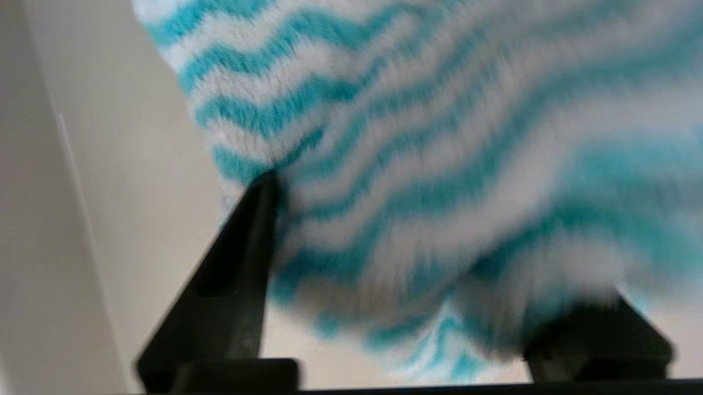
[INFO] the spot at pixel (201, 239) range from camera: 18.1 centimeters
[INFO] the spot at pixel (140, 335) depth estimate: 19.3 centimeters
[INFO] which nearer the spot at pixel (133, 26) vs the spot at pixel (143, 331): the spot at pixel (133, 26)
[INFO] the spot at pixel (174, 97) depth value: 16.2 centimeters
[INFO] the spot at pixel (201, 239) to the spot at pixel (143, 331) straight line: 6.5 centimeters
